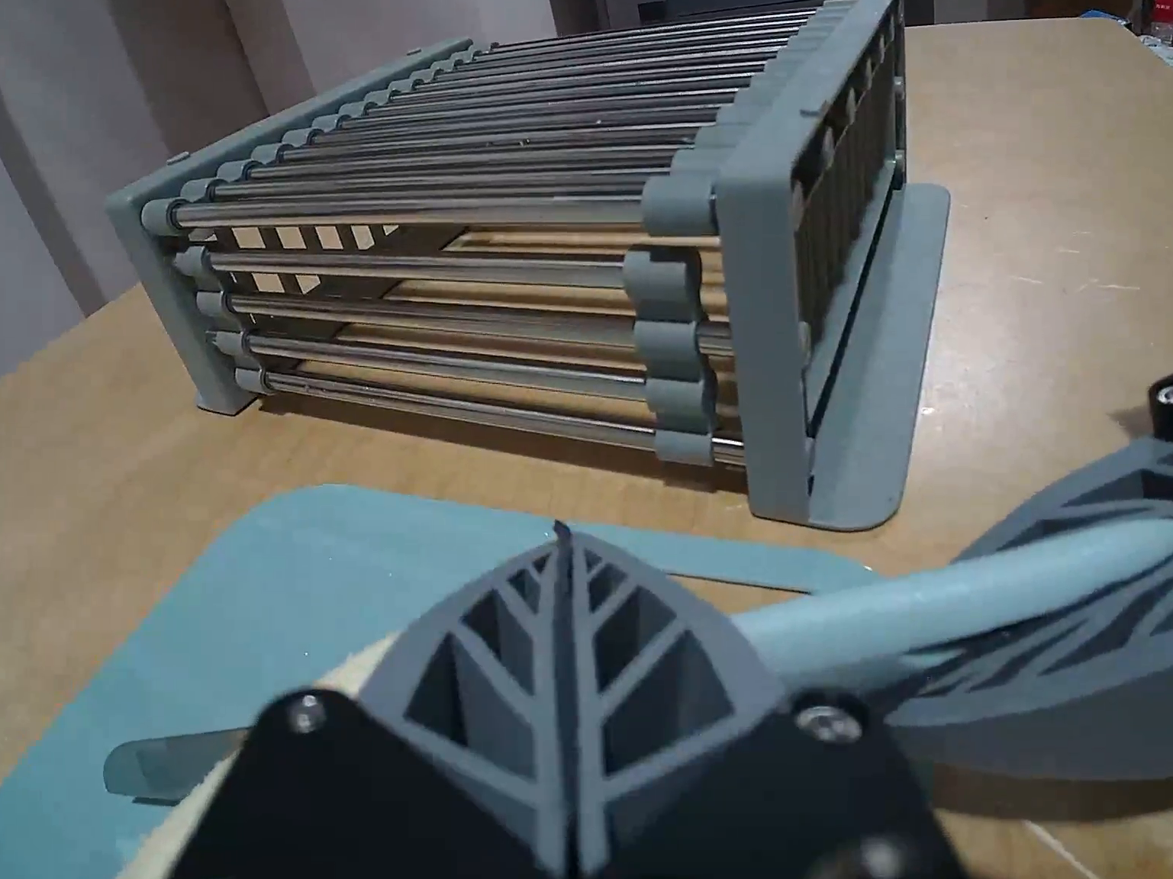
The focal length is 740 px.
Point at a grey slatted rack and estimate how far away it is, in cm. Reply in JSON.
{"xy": [742, 275], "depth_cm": 14.5}
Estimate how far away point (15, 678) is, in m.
0.180
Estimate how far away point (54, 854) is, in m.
0.131
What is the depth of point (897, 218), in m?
0.301
